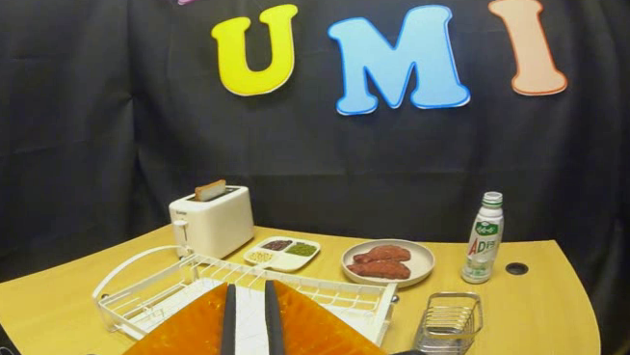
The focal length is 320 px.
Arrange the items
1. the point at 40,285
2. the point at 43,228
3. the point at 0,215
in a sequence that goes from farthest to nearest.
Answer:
1. the point at 43,228
2. the point at 0,215
3. the point at 40,285

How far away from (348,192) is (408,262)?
0.303m

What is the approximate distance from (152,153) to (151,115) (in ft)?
0.591

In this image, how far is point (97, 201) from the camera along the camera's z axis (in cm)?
100.9

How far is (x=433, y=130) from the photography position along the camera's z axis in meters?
0.779

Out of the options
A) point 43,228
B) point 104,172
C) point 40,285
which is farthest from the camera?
point 104,172

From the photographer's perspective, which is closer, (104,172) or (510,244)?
(510,244)

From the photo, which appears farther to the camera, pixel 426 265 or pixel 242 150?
pixel 242 150

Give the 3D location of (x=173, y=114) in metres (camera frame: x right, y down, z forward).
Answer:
(-0.519, -0.270, 1.068)

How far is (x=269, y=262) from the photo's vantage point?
0.684 m

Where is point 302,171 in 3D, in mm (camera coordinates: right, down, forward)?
(-34, -21, 926)

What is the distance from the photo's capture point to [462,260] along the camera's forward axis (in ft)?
2.080

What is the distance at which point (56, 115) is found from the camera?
83.9 centimetres

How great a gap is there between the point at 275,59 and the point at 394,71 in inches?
14.67

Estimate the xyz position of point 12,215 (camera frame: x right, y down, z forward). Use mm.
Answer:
(-1002, 176, 694)

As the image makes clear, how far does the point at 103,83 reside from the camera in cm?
100.0

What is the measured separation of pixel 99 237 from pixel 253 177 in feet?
2.300

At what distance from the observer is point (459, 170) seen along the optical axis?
76.1 centimetres

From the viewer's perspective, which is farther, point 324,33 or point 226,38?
point 226,38

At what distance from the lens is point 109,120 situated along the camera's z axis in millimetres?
1039

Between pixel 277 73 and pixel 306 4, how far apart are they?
286 millimetres

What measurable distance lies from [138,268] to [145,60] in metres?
0.976

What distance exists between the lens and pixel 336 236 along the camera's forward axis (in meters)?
0.856
